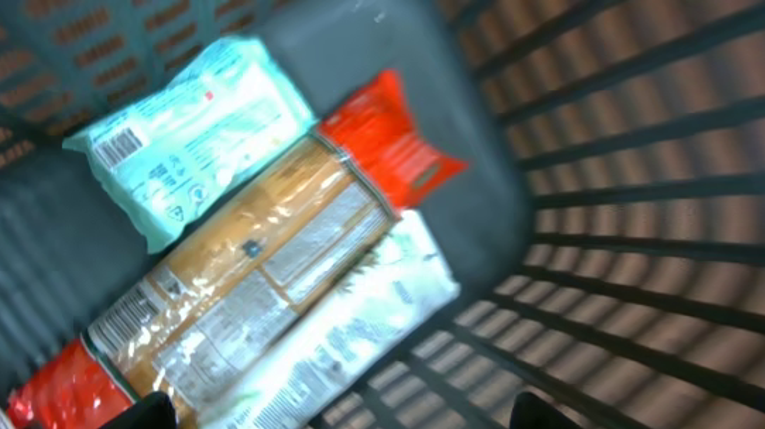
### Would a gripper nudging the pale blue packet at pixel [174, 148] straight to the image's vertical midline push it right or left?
Right.

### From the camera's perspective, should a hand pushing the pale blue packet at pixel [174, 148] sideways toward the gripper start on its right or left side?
Left.

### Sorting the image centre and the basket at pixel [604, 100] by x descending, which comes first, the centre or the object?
The object.

